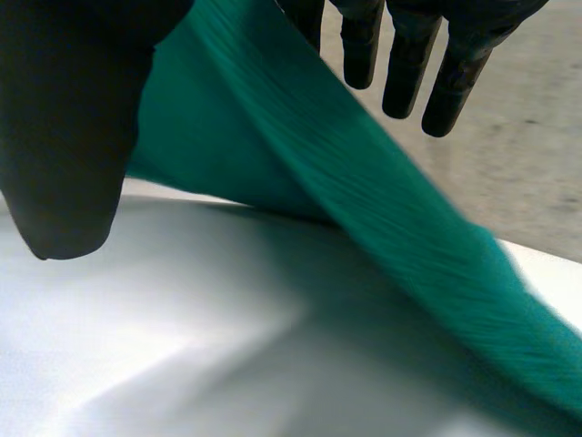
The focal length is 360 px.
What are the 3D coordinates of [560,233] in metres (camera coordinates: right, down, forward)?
(0.372, 0.024, 0.484)

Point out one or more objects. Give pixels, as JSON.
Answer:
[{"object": "green terry cloth", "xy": [300, 159]}]

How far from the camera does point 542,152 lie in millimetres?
483

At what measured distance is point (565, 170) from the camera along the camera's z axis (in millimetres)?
472

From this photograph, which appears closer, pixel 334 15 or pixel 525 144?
pixel 525 144

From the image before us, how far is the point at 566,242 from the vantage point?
1.582ft

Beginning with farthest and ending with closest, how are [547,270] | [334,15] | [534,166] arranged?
[334,15] → [534,166] → [547,270]

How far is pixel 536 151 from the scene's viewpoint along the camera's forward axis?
19.16 inches

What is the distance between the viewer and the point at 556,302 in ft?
1.008

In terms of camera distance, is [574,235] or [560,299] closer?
[560,299]

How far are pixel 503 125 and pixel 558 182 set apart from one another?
106 mm

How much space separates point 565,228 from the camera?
0.481 meters

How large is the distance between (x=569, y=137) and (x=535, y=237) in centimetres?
14.0

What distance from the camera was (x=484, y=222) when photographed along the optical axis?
0.533 meters

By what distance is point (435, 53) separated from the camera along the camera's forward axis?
21.13 inches

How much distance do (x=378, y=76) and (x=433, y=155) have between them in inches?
6.22

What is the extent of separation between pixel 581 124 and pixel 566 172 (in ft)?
0.205

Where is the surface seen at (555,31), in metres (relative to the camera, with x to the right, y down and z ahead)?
(0.345, -0.237, 0.458)
